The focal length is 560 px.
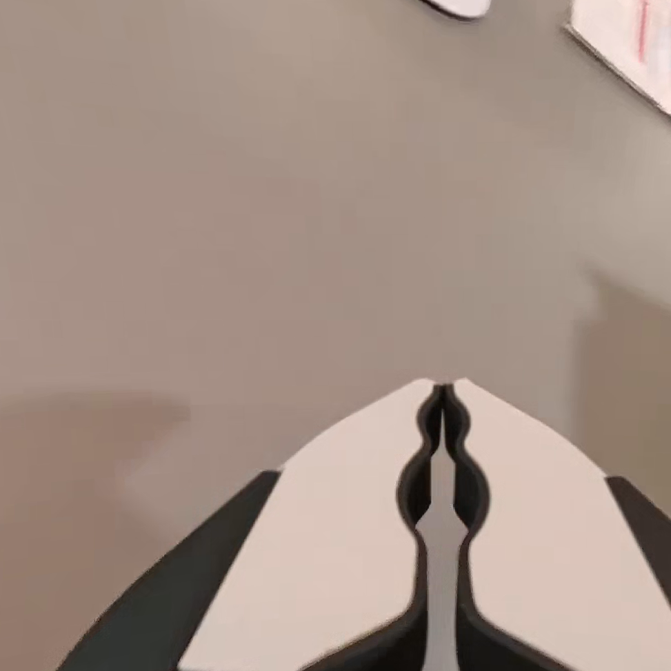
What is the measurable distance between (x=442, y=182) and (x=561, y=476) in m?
0.188

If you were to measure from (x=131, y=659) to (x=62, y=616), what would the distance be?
83 millimetres

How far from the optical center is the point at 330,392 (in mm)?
186

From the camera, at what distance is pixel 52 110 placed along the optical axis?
0.204 metres

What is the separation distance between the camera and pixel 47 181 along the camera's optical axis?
0.192 meters

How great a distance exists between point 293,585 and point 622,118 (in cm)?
36.6

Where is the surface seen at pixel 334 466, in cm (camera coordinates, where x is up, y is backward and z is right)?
(-2.4, -9.8, 0.0)

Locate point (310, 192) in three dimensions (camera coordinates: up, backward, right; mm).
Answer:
(52, -225, -7)

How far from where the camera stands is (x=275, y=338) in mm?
190

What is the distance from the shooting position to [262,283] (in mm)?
198

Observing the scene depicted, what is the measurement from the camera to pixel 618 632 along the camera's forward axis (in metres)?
0.060

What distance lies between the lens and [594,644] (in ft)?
0.194

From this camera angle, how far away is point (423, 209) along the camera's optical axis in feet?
0.792

